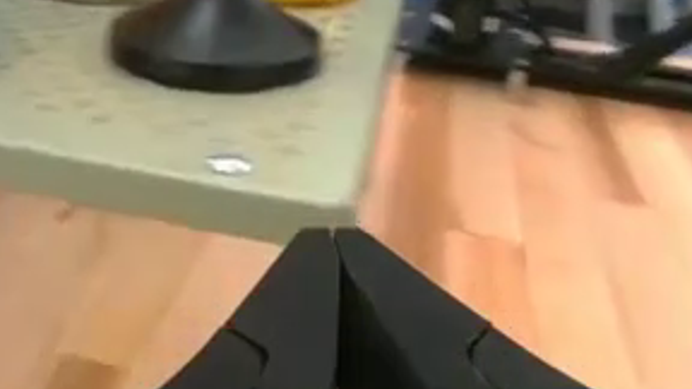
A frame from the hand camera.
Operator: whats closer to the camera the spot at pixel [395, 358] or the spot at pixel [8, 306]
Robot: The spot at pixel [395, 358] is closer to the camera.
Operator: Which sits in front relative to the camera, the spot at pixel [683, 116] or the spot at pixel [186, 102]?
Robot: Pretty sure it's the spot at pixel [186, 102].
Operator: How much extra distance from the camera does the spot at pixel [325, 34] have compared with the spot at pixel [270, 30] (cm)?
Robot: 5 cm behind.
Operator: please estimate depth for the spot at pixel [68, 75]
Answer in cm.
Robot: It's roughly 21 cm from the lens.
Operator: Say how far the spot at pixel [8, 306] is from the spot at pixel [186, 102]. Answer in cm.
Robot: roughly 20 cm
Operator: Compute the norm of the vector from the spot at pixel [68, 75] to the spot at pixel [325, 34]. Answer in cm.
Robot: Roughly 10 cm in a straight line.
